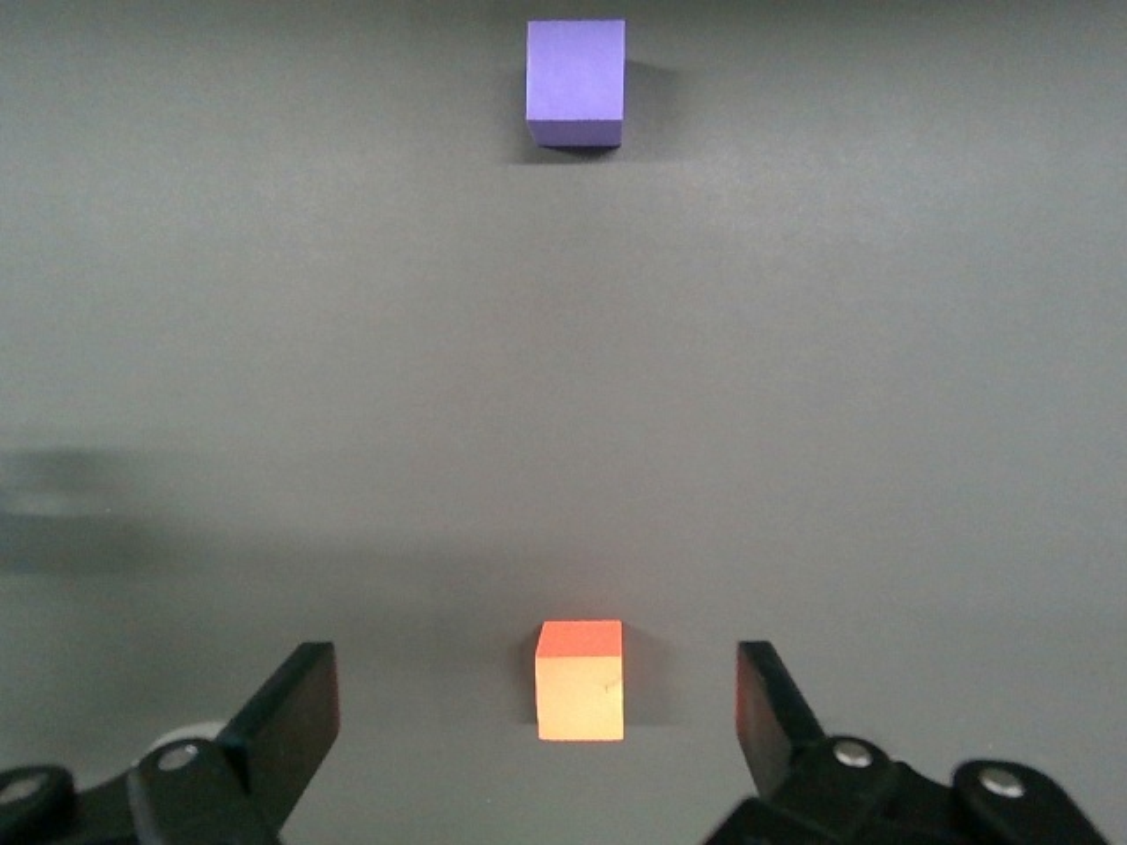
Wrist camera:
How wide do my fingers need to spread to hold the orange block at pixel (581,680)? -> 62 mm
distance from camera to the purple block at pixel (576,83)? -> 421 mm
